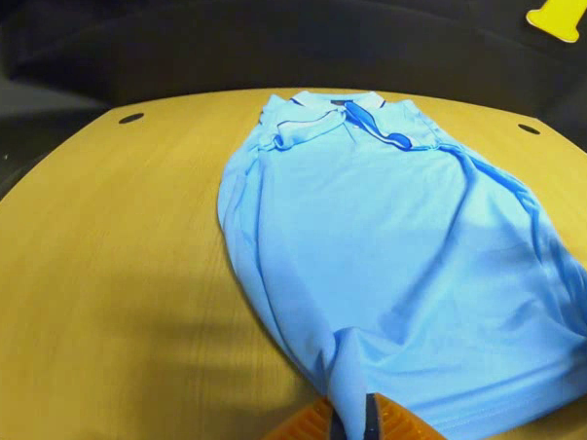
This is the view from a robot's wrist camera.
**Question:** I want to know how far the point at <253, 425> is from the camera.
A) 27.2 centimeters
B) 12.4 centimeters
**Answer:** B

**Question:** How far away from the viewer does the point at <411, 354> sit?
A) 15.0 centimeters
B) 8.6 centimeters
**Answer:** A

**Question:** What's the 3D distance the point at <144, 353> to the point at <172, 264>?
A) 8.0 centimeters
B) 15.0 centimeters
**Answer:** A

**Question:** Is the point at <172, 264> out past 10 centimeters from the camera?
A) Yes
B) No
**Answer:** A

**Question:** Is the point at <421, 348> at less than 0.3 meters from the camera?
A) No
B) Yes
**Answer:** B

